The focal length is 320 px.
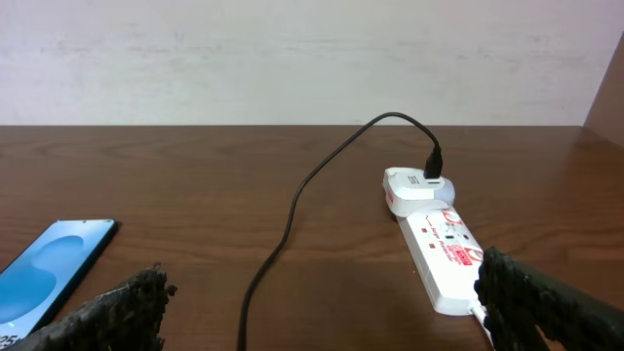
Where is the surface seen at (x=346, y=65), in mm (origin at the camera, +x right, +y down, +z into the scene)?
(67, -193, 561)

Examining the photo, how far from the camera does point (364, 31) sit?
532 millimetres

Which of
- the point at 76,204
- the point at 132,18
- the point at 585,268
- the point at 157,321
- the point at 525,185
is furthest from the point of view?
the point at 132,18

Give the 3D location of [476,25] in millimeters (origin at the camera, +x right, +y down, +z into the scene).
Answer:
(282, -250, 528)

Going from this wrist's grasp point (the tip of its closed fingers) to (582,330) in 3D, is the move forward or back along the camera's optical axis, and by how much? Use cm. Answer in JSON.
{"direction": "back", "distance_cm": 3.6}

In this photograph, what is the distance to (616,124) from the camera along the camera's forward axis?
569mm

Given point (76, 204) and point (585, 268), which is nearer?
point (585, 268)

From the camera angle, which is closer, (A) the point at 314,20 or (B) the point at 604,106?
(A) the point at 314,20

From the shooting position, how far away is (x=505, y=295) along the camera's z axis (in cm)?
7.9

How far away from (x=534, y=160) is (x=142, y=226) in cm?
59.1

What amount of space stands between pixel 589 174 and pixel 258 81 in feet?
1.829

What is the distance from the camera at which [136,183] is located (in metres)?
0.439

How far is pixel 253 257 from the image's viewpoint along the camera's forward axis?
32.7 centimetres

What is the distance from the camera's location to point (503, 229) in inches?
14.52

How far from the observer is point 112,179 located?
0.445m

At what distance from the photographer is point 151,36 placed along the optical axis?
0.532 meters

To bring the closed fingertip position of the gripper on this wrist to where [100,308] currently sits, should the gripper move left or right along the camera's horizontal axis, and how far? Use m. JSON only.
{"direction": "left", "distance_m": 0.047}

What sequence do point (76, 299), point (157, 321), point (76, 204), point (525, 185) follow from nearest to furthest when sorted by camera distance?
1. point (157, 321)
2. point (76, 299)
3. point (76, 204)
4. point (525, 185)

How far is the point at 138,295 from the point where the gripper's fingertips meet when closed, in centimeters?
4.6

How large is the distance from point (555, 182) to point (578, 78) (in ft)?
0.854

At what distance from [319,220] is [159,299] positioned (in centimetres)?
29.2

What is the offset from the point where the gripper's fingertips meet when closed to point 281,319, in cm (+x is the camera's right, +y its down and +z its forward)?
(-2.3, 8.9, 17.3)

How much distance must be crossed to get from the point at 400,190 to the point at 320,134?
26.9 cm

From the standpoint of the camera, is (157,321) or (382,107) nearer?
(157,321)

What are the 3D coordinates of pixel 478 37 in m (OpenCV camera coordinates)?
(0.290, -0.235, 0.538)

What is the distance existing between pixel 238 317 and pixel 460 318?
191 millimetres

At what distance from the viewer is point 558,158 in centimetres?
52.5
